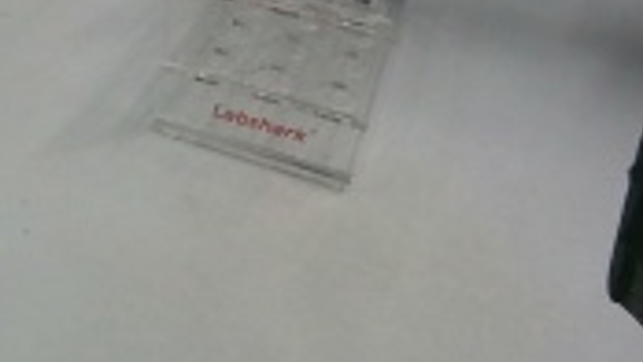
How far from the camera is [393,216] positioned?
0.313 metres

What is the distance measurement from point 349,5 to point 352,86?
29 millimetres

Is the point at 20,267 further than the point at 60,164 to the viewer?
No

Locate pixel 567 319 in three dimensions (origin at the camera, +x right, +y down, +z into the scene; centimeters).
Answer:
(7.9, 4.5, 29.4)

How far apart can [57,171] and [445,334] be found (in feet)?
0.478

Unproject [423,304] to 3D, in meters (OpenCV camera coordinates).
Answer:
(0.032, 0.040, 0.285)

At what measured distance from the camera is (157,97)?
1.018 ft

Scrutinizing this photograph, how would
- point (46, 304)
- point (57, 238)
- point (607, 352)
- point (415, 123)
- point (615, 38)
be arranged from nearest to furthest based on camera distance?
point (46, 304)
point (57, 238)
point (607, 352)
point (415, 123)
point (615, 38)

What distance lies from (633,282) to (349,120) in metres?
0.207

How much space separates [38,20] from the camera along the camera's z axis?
359 mm

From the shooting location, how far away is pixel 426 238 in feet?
1.014

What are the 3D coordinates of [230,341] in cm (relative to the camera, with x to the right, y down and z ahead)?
(-2.9, 5.0, 25.4)

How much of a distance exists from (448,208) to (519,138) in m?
0.063

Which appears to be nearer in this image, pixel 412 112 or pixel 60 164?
pixel 60 164

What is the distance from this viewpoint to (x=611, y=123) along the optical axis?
38.9 cm

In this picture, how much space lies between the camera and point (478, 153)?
353 mm

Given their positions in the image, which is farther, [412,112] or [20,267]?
[412,112]

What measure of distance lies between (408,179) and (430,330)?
7.3 centimetres

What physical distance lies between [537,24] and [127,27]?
8.49 inches

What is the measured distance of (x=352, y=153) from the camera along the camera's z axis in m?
0.311

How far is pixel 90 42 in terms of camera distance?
35.4 centimetres

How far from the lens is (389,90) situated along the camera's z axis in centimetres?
37.4

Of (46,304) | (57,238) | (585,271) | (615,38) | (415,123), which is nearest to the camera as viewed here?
(46,304)
